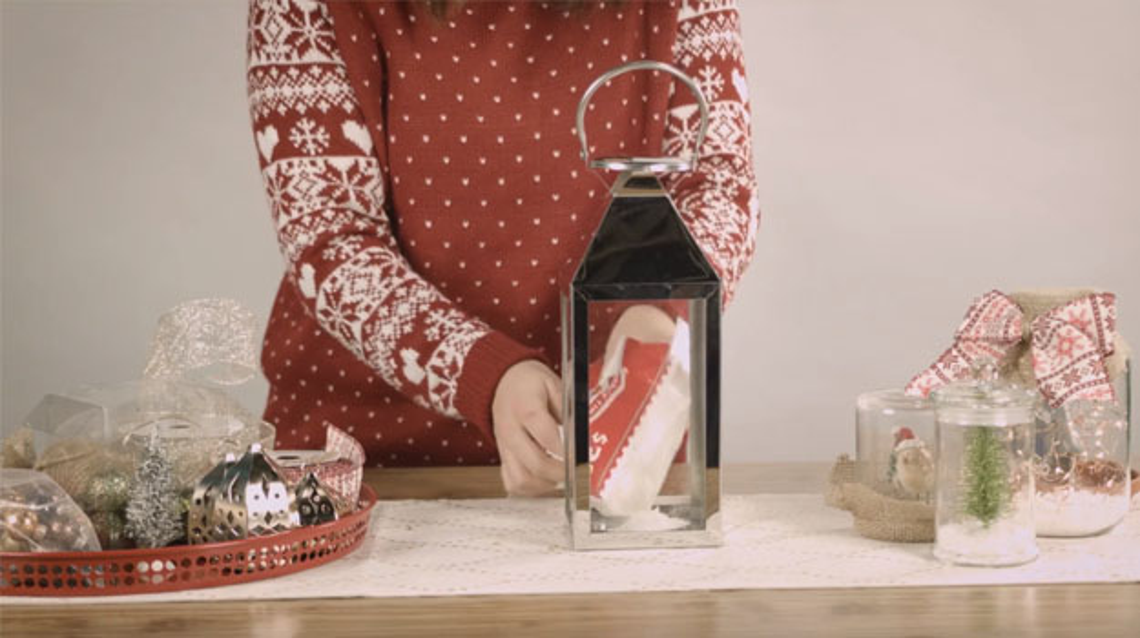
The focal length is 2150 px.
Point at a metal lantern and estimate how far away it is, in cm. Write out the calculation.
Position in the image: (646, 363)
Edges: (642, 61), (642, 545)
Size in pixels = 545 - 61 = 484 px
Real size ≈ 42.9 cm
Distance = focal length · real size / size in pixels = 2150 · 42.9 / 484 = 190.6 cm
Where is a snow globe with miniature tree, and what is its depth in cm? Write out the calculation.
Position in the image: (985, 471)
Edges: (984, 361), (985, 565)
Size in pixels = √((985 - 984)² + (565 - 361)²) = 204 px
Real size ≈ 17.7 cm
Distance = focal length · real size / size in pixels = 2150 · 17.7 / 204 = 186.5 cm
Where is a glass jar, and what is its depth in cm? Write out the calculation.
Position in the image: (1078, 432)
Edges: (1062, 290), (1089, 535)
Size in pixels = √((1089 - 1062)² + (535 - 290)²) = 246 px
Real size ≈ 22.4 cm
Distance = focal length · real size / size in pixels = 2150 · 22.4 / 246 = 195.8 cm
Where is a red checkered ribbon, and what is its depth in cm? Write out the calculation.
Position in the image: (1051, 343)
Edges: (907, 385), (1113, 343)
Size in pixels = √((1113 - 907)² + (385 - 343)²) = 210 px
Real size ≈ 19.3 cm
Distance = focal length · real size / size in pixels = 2150 · 19.3 / 210 = 197.6 cm
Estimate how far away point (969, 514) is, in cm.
186.3
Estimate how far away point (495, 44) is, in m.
2.613
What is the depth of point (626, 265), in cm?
187.8
